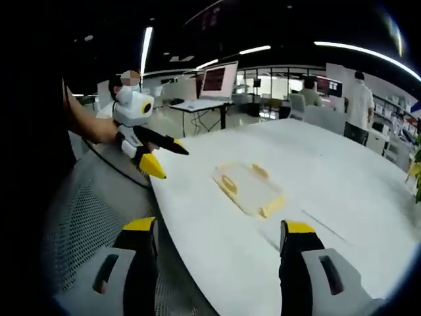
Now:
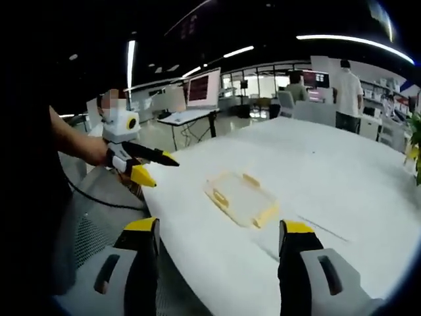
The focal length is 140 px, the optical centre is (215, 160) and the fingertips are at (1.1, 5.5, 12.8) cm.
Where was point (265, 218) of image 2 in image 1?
[272, 208]
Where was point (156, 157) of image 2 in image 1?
[167, 144]
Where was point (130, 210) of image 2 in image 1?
[134, 184]
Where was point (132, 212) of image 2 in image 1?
[136, 187]
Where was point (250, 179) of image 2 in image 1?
[260, 170]
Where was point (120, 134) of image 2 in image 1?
[133, 118]
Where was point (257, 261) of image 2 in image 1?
[261, 251]
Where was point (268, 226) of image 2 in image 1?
[274, 216]
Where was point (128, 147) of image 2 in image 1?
[139, 131]
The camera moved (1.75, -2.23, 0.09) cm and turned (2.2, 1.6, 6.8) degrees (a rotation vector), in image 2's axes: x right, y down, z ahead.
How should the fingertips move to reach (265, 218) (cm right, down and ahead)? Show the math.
Same point in image 1: (272, 208)
Lens distortion: too large to triangulate
Estimated depth ≈ 25.6 cm
Right of the camera ≈ 10.3 cm
Down from the camera ≈ 12.0 cm
From the fingertips = (right, down, depth) − fingertips = (10.3, 12.0, 25.6) − (1.1, 5.5, 12.8) = (9.2, 6.5, 12.8) cm
Would closing now pinch that exact spot? no
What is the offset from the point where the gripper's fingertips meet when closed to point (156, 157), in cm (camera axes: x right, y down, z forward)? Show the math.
Same point in image 1: (167, 144)
Lens distortion: small
With the camera's turn undone = (167, 144) rotated by (-2.2, -1.6, -6.8) degrees = (161, 155)
Parallax in x = 161 − 156 = 5 px, too small to triangulate
Estimated depth ≈ 29.2 cm
Right of the camera ≈ -12.9 cm
Down from the camera ≈ -0.6 cm
From the fingertips = (right, down, depth) − fingertips = (-12.9, -0.6, 29.2) − (1.1, 5.5, 12.8) = (-14.0, -6.1, 16.4) cm
Would closing now pinch that exact spot? no
